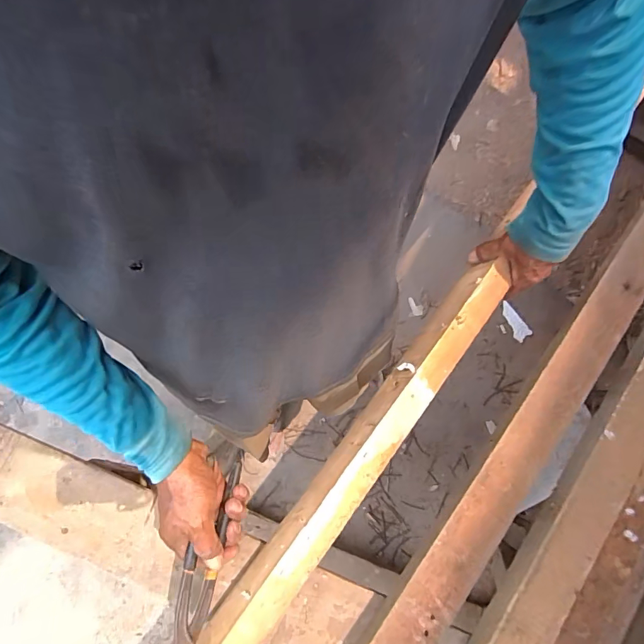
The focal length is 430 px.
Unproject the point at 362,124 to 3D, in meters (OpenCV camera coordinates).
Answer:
(0.018, -0.090, 0.222)

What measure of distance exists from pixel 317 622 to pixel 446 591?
0.498 feet

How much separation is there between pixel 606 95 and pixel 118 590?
1.416m

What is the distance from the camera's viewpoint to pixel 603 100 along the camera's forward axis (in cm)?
42.8

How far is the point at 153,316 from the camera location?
31.8 centimetres

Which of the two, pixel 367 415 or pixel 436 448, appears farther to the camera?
pixel 436 448

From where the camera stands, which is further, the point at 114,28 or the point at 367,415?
the point at 367,415

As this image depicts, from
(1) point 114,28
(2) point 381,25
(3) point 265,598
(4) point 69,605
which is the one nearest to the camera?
(1) point 114,28

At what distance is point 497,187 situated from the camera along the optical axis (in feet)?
5.430

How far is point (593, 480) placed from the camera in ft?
1.684

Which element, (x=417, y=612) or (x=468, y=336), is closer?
(x=417, y=612)

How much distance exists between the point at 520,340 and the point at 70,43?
58.28 inches

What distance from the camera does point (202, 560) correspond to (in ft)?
1.306

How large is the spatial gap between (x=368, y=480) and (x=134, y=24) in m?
0.443

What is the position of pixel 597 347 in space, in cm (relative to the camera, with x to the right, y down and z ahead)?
(35.0, 4.0, 57.2)

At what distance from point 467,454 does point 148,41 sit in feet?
4.374

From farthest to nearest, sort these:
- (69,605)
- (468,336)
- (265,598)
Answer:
(69,605)
(468,336)
(265,598)

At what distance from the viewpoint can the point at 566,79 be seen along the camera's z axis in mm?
431

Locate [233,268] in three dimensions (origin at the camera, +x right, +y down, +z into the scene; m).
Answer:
(-0.057, -0.030, 0.273)

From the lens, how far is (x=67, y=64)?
5.99 inches

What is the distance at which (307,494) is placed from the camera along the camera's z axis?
47.8cm

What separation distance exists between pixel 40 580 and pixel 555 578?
4.217 ft

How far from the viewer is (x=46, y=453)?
504 millimetres
